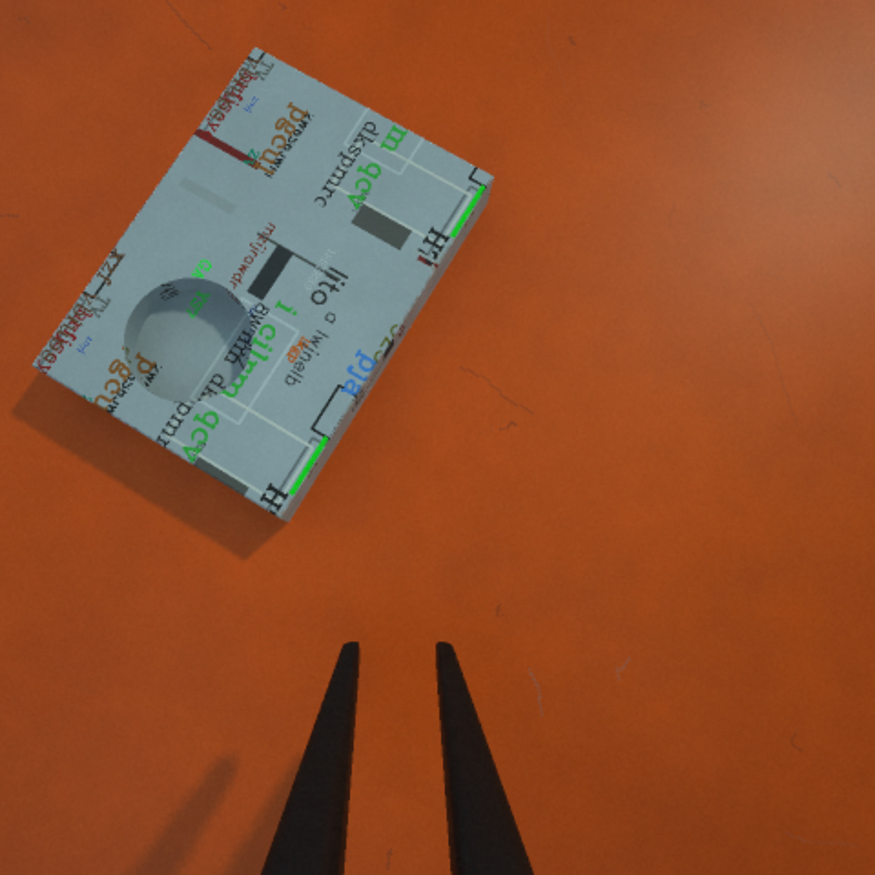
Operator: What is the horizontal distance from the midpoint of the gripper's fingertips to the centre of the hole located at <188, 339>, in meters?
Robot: 0.095 m.
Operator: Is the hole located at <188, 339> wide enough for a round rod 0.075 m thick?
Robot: No.
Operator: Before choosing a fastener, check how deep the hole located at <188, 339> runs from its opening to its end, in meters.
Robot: 0.010 m.
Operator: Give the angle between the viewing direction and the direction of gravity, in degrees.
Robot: 10°.
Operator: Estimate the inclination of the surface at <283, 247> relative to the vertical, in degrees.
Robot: 90°.
